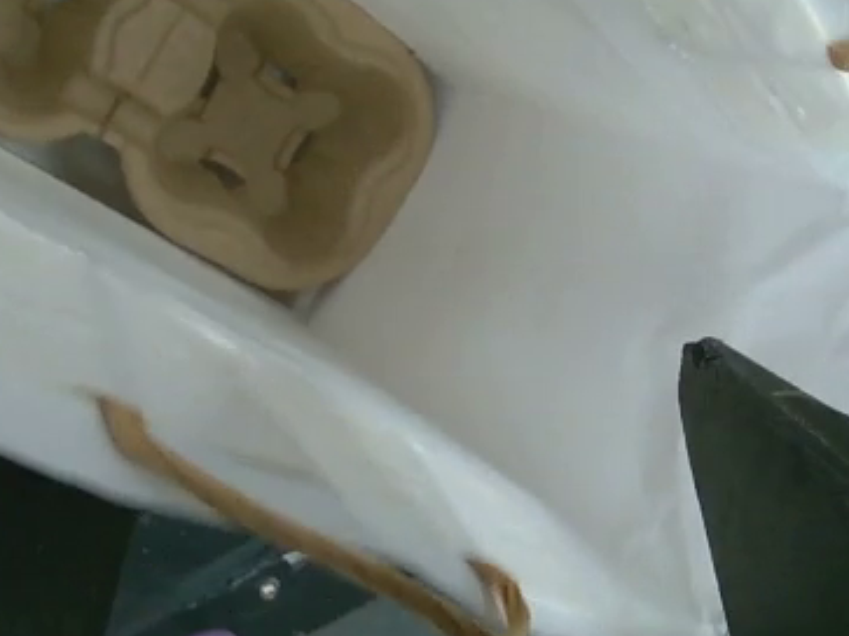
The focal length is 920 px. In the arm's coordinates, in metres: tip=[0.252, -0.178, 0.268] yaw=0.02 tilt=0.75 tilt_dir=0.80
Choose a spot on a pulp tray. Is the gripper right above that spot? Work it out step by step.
Pulp tray: pixel (101, 40)
Going straight down, the gripper lands at: (96, 104)
Error right in the picture ≈ 0.004 m
Error up in the picture ≈ 0.022 m
Picture right, in the arm's axes = (cos(yaw), sin(yaw)) = (cos(0.02), sin(0.02)) = (1.000, 0.020)
Picture up, in the arm's axes = (-sin(yaw), cos(yaw)) = (-0.020, 1.000)
Move = error right * picture right + error up * picture up = 0.004 * (1.000, 0.020) + 0.022 * (-0.020, 1.000) = (0.004, 0.022) m
Target = tip + move = (0.252, -0.178) + (0.004, 0.022) = (0.256, -0.156) m
Length of the move = sqrt(0.004^2 + 0.022^2) = 0.022 m
Lined up (within 0.02 m)? 0.022 >= 0.02, so no
